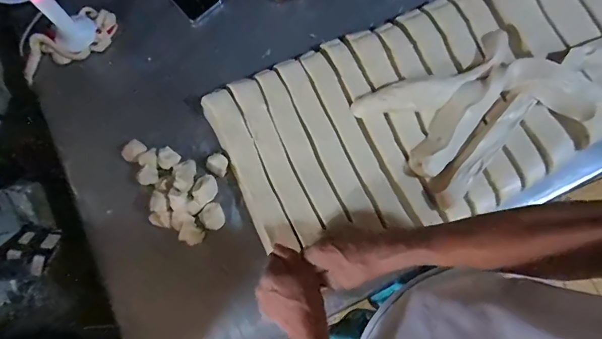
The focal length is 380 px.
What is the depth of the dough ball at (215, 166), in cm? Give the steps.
Edges: (206, 159), (227, 171)
Physical span ≈ 4.2 cm
Span in the image = √((227 - 206)² + (171 - 159)²) = 24 px
Depth = focal length × physical span / span in the image = 380 × 4.2 / 24 = 66.5 cm
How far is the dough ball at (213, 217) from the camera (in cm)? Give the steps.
Edges: (212, 201), (212, 230)
Physical span ≈ 4.8 cm
Span in the image = 230 - 201 = 29 px
Depth = focal length × physical span / span in the image = 380 × 4.8 / 29 = 62.9 cm
